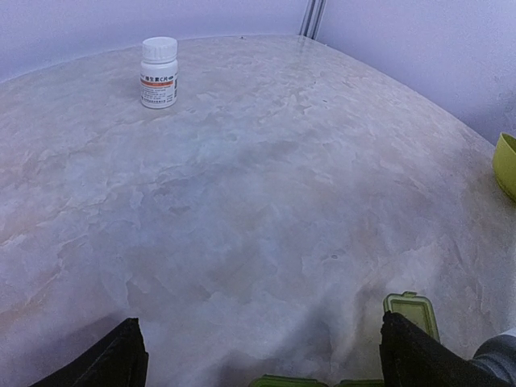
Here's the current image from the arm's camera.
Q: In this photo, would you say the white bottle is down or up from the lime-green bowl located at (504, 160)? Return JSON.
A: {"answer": "up"}
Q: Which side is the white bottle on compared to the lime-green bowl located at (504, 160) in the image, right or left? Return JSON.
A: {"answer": "left"}
